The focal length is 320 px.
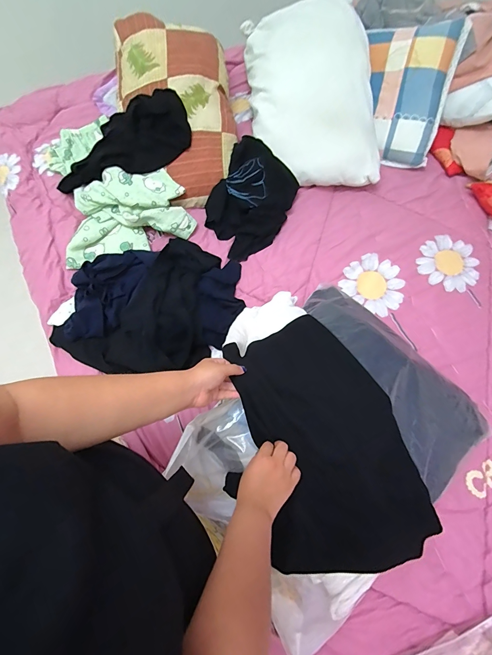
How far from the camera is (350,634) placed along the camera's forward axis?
0.589 m

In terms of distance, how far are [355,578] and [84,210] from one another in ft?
3.344

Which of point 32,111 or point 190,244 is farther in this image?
point 32,111

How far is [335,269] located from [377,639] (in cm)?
78.4

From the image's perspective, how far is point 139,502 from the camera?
32.0cm

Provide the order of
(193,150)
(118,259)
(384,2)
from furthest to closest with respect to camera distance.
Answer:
(384,2)
(193,150)
(118,259)

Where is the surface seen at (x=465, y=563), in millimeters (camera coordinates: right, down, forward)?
(431, 464, 619)

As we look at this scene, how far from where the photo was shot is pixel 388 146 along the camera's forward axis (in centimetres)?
95.5

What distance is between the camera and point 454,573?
615 millimetres

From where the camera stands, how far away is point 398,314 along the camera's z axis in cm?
81.9

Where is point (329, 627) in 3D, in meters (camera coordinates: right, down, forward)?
(0.145, 0.519, 0.545)

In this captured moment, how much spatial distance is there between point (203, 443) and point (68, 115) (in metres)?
1.090

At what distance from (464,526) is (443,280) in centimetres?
57.7

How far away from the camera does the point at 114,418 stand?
36.7 centimetres

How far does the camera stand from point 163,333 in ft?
2.219

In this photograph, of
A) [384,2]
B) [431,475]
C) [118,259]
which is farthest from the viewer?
[384,2]

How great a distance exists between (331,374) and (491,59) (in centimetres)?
94.9

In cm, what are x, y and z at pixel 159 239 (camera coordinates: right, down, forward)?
(-23.9, -24.2, 87.5)

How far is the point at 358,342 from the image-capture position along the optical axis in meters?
0.682

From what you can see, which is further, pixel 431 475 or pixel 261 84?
pixel 261 84

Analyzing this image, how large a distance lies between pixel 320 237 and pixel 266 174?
22.5cm

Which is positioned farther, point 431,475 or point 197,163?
point 197,163

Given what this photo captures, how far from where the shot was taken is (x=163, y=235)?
34.42 inches
